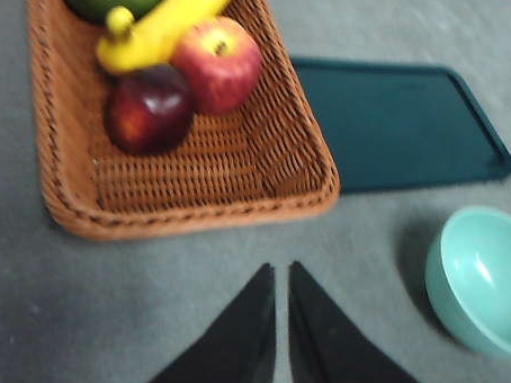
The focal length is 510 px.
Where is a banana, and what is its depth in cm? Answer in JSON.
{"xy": [131, 46], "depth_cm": 36.0}
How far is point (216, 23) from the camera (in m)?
0.400
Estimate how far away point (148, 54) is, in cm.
37.9
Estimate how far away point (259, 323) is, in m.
0.091
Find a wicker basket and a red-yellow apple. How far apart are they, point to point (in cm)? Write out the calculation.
Wicker basket: at (253, 165), depth ≈ 42.0 cm
Red-yellow apple: at (218, 58), depth ≈ 38.3 cm
Difference across the image ≈ 8.5 cm
Depth difference = 42.0 - 38.3 = 3.7 cm
Total distance = √(difference across the image² + depth difference²) = √(8.5² + 3.7²) = 9.3 cm
